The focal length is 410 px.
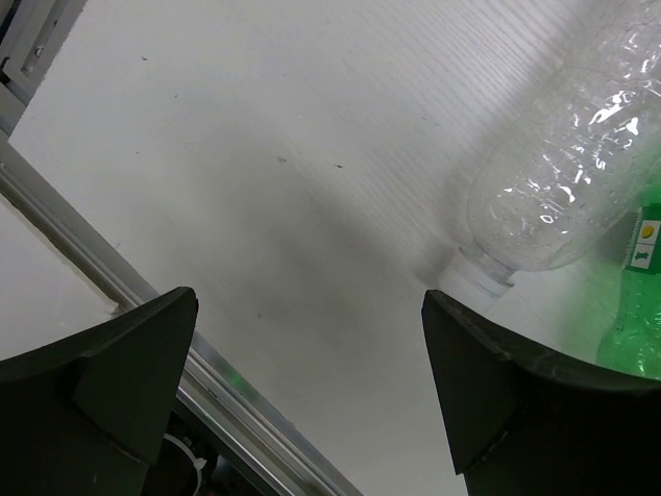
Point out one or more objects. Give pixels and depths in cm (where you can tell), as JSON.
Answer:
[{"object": "green bottle", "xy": [632, 311], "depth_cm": 19.5}, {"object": "clear bottle", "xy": [559, 175]}]

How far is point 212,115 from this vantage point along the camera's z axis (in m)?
0.249

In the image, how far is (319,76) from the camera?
23.2 cm

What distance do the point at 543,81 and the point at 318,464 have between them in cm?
29.6

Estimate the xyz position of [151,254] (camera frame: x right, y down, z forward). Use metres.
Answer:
(-0.125, 0.005, 0.282)

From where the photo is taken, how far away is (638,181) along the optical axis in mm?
171

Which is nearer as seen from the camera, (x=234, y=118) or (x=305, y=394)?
(x=234, y=118)

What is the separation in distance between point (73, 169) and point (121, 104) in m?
0.061

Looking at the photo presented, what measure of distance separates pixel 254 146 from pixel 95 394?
0.188 meters

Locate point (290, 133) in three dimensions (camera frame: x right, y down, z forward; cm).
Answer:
(-2.4, -6.8, 24.3)

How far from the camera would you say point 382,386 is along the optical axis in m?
0.272

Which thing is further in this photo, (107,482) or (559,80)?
(559,80)

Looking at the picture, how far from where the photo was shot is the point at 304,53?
0.755ft

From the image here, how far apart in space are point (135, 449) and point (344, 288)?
0.556 feet

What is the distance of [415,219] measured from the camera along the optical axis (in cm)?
24.1

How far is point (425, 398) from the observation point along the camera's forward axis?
0.267 metres

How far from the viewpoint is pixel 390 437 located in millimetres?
280

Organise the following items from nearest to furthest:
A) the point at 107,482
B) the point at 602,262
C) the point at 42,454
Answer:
the point at 42,454 → the point at 107,482 → the point at 602,262
